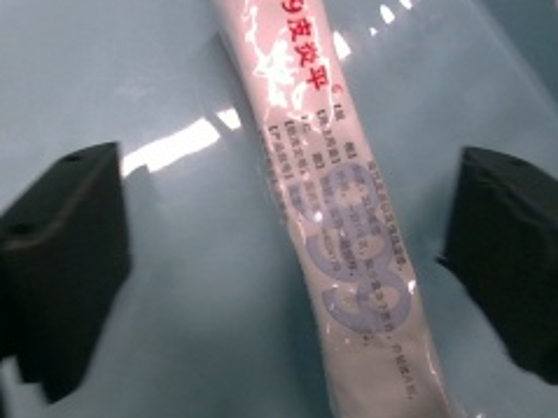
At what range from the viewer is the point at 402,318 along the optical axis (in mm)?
93

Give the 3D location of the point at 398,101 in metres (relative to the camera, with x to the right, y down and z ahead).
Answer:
(0.026, -0.024, 0.114)

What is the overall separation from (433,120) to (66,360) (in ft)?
0.290

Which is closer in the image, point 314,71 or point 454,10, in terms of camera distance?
point 314,71

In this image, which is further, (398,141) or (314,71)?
(398,141)

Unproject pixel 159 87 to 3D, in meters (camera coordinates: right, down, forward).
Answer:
(-0.026, -0.027, 0.112)

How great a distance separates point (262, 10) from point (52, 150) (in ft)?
0.181

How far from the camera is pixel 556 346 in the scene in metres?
0.075

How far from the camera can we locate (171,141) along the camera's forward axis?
11.1 cm

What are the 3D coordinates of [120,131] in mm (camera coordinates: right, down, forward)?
(-35, -17, 111)

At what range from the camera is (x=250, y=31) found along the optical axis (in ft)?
0.311

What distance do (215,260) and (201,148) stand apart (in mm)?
25

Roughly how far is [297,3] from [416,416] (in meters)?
0.078

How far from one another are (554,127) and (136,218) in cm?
9.5

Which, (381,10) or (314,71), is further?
(381,10)

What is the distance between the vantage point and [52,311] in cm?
6.9

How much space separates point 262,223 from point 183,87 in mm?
35

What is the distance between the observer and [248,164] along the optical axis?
0.367 ft

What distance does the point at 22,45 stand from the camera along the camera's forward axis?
0.111 m

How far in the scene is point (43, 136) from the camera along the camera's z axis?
0.362 ft

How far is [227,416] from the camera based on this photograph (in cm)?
10.8
